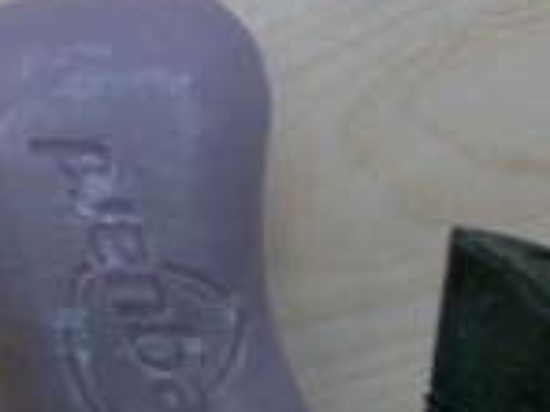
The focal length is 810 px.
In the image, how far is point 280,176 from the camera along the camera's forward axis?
0.139 metres

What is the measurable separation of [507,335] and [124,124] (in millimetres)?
50

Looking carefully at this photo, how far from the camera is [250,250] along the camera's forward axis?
11.2 cm

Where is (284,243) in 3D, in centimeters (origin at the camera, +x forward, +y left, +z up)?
(13.9, -0.1, -0.6)

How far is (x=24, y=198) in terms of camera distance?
0.099 m

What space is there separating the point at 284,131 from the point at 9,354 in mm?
61

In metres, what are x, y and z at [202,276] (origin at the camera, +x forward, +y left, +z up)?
(0.106, 0.010, -0.009)

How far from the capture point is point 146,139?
103 millimetres

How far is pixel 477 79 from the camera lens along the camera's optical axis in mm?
151

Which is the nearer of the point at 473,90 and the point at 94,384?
the point at 94,384

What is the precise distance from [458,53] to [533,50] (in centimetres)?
1.4

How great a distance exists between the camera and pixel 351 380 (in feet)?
0.469

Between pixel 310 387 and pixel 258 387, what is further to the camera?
pixel 310 387

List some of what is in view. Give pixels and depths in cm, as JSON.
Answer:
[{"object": "soap", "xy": [139, 332], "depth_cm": 10.2}]

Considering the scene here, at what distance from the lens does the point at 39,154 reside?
0.099 metres

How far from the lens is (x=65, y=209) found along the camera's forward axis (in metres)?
0.100

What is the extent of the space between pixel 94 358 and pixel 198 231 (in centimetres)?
2.1
